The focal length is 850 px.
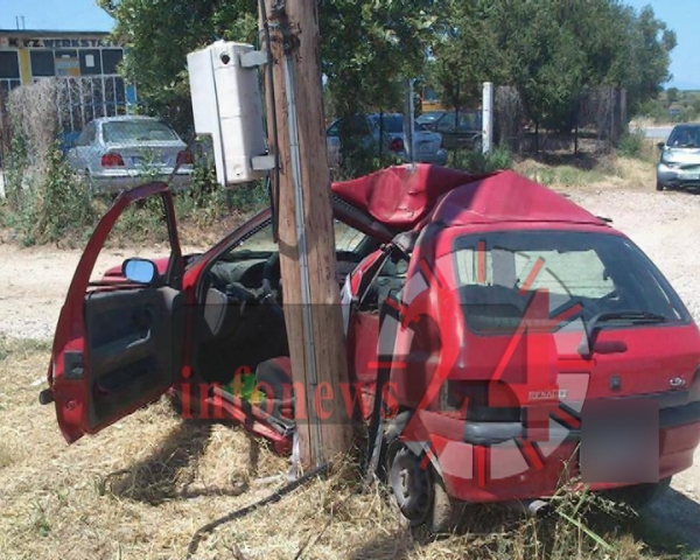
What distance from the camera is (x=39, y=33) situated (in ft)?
81.0

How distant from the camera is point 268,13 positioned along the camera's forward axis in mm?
4176

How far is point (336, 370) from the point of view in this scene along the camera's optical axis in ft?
14.9

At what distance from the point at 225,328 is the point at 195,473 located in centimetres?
97

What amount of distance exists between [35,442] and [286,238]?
2.25m

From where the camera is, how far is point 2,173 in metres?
12.8

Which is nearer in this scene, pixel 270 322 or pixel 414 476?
pixel 414 476

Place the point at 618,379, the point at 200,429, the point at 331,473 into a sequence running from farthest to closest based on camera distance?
the point at 200,429
the point at 331,473
the point at 618,379

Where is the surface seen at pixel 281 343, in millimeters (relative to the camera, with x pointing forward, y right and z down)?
(5734, -463, 431)

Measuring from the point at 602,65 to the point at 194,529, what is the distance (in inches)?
889

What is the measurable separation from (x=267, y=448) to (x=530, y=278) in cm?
186

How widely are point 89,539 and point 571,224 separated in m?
2.90

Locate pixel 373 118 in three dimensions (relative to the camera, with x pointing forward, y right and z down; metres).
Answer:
(15.48, 0.44, -2.96)

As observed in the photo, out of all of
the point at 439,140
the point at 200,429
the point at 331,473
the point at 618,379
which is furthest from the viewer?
the point at 439,140

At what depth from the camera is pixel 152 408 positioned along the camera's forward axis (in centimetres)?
567

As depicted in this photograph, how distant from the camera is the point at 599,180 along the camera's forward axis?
20641 mm

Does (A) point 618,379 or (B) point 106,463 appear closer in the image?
(A) point 618,379

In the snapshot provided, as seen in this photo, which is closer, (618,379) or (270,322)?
(618,379)

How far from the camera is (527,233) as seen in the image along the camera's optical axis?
427 cm

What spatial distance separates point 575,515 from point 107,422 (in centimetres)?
244

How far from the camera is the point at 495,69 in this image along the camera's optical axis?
74.9 feet

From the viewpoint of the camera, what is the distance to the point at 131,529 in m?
4.24

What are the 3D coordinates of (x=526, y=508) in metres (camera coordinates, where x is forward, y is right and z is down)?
(3.70, 0.77, 1.00)
